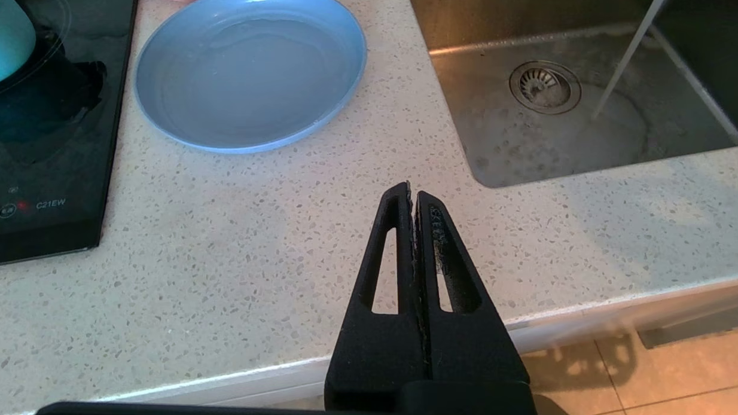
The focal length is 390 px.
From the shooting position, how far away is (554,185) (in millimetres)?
293

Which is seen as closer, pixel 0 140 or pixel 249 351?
pixel 249 351

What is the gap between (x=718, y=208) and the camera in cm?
27.8

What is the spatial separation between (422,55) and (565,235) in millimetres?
208

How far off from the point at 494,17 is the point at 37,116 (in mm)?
618

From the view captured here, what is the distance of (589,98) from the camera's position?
59.8cm

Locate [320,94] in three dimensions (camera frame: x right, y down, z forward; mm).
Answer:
(-43, -100, 342)

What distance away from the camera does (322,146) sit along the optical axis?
32.0cm

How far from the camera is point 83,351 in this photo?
252 millimetres

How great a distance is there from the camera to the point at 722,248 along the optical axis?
0.869 feet

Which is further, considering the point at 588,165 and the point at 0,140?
the point at 588,165

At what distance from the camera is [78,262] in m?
0.282

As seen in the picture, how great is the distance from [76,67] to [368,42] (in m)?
0.284

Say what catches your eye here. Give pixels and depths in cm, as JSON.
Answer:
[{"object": "sink", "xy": [585, 138], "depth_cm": 56.5}, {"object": "blue plate", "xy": [250, 72], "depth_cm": 36.9}]

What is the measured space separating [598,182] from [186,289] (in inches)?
12.33

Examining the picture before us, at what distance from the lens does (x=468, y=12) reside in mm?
610

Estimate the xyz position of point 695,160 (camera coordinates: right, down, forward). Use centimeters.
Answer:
(25.4, -3.7, 29.6)

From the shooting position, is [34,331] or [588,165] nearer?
[34,331]
